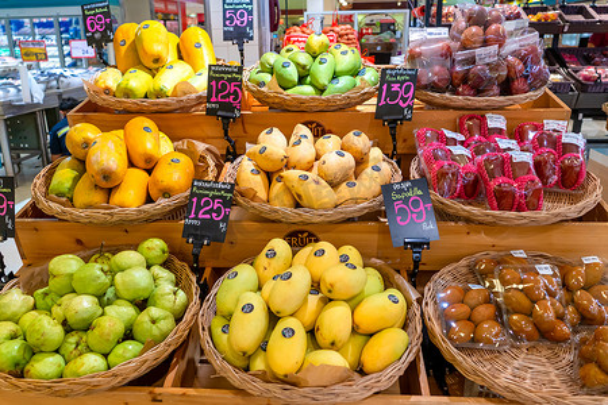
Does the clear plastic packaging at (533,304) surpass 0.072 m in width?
yes
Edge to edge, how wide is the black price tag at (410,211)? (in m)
0.11
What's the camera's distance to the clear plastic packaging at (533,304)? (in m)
1.51
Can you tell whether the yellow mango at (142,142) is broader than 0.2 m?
no
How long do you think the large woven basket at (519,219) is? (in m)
0.41
